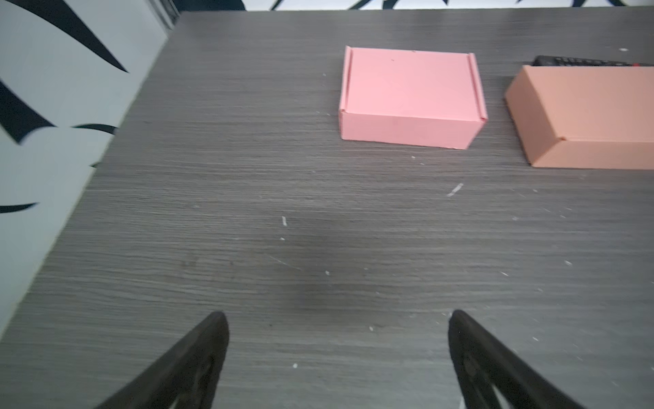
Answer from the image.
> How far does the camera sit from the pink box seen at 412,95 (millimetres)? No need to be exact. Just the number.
253
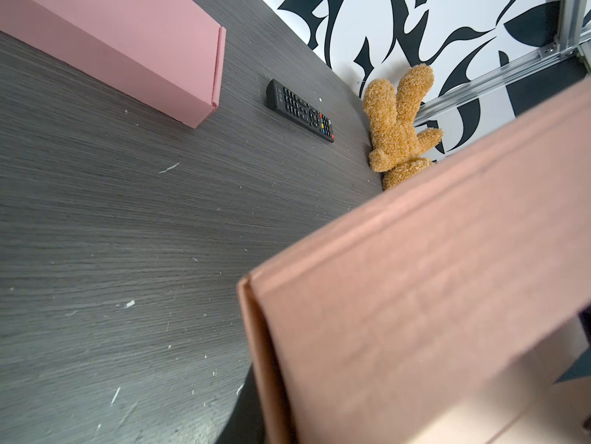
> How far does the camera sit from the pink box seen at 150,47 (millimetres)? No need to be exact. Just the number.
207
